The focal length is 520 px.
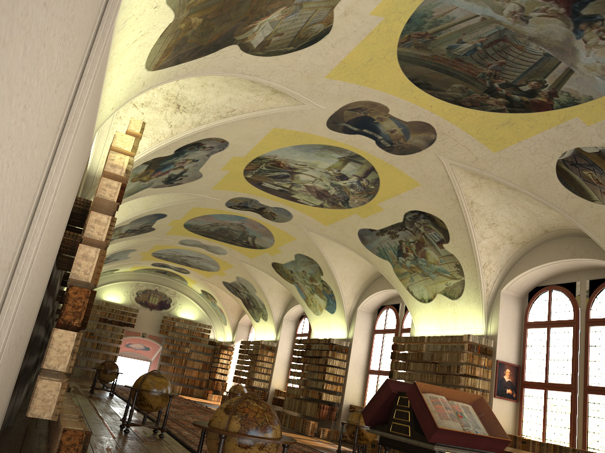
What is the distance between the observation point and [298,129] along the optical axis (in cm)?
1223

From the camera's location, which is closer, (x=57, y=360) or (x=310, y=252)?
(x=57, y=360)

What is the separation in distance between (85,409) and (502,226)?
41.6ft

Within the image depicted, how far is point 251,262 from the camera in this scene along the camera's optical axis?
2566 centimetres

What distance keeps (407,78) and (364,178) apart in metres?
4.78

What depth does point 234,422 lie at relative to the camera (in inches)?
236

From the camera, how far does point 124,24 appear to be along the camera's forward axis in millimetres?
4640

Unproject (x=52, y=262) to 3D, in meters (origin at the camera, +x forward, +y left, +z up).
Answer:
(6.08, 2.90, -0.29)

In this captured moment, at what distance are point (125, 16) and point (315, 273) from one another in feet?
59.5

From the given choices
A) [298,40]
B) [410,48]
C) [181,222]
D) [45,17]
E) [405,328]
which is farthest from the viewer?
[181,222]

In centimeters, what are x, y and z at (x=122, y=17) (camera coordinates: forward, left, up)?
(441, 152, 185)

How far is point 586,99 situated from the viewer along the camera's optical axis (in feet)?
30.1

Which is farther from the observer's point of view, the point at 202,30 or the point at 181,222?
the point at 181,222

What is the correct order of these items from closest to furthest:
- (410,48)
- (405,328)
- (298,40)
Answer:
(298,40), (410,48), (405,328)

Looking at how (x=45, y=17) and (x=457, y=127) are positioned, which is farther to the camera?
(x=457, y=127)

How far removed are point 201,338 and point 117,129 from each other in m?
27.7

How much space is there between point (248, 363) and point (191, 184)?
1564cm

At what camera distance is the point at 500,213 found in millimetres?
13445

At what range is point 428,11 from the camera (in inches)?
312

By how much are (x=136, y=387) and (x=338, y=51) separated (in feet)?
27.9

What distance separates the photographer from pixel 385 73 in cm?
971

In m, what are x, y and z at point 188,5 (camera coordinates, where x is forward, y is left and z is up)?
(5.69, 1.24, 2.52)

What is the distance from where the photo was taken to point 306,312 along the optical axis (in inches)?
981
